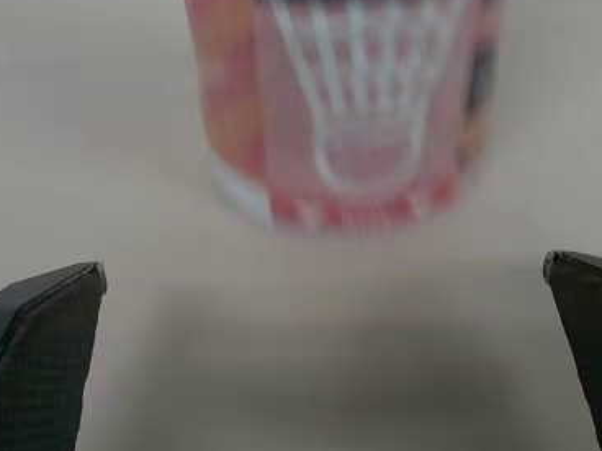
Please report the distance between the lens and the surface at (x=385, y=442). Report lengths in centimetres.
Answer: 9.6 cm.
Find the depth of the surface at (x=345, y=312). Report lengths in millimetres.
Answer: 122 mm.
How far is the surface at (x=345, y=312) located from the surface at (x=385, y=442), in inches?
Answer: 1.2 in.
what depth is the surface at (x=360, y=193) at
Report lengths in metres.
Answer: 0.131 m.
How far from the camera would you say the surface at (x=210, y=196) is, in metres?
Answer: 0.151 m.
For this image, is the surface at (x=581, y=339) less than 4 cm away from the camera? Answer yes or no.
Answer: No.
